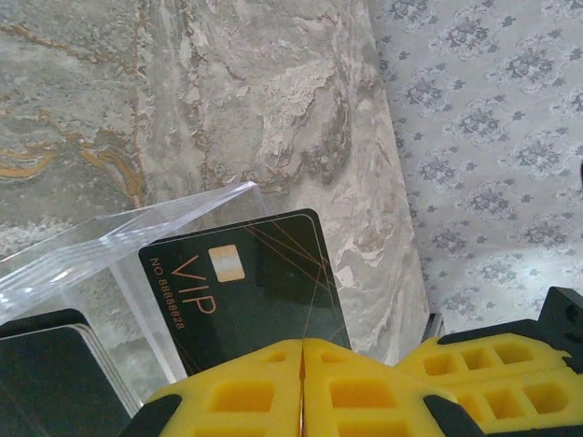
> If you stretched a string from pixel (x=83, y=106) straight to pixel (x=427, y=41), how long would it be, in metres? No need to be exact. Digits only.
0.46
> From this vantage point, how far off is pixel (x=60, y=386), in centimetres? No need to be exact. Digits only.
9
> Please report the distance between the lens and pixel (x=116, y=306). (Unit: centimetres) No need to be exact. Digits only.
15
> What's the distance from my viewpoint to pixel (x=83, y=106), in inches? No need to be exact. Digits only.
6
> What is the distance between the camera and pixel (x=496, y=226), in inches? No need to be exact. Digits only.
20
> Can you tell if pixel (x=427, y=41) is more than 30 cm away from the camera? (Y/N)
Y.
